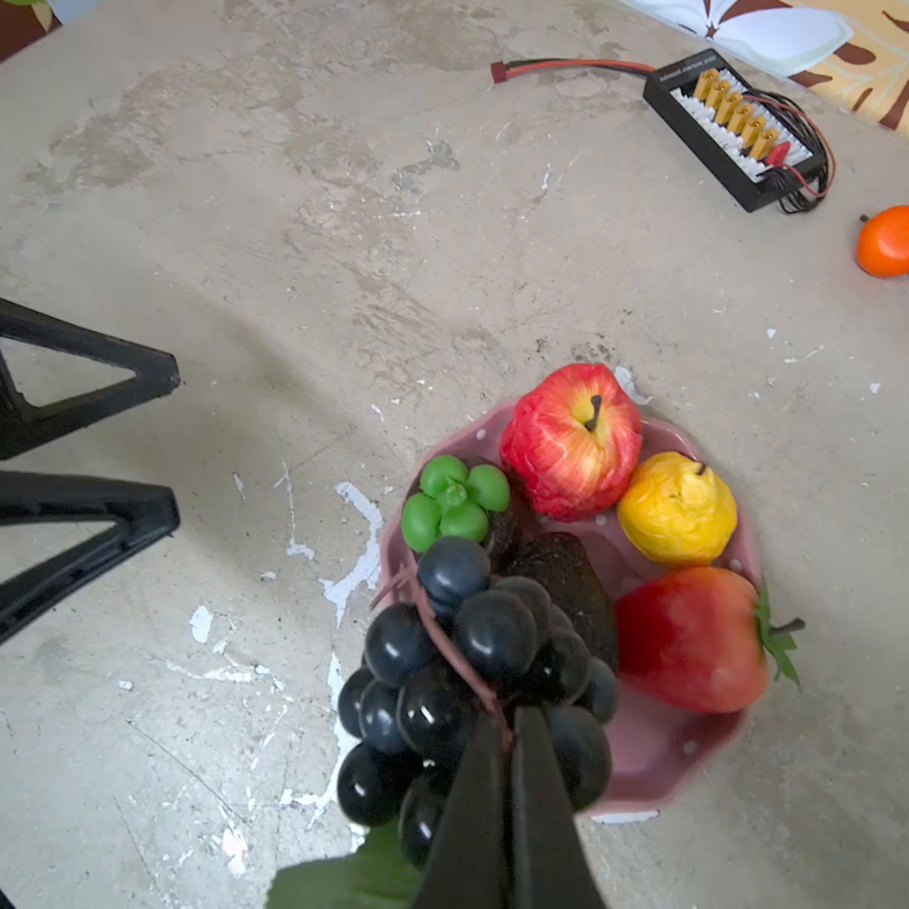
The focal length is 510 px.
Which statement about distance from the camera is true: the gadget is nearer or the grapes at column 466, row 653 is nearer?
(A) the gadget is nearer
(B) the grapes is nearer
(B)

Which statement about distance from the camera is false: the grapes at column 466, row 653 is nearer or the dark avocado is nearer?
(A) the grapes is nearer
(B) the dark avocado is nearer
(B)

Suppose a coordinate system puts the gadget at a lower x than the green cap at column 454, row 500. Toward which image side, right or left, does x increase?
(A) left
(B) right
(A)

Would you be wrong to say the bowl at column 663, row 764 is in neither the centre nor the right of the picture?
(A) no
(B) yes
(B)

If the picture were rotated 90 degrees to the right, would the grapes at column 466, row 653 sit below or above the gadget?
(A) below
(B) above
(B)

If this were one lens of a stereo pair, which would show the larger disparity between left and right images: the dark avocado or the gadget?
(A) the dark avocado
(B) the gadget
(A)

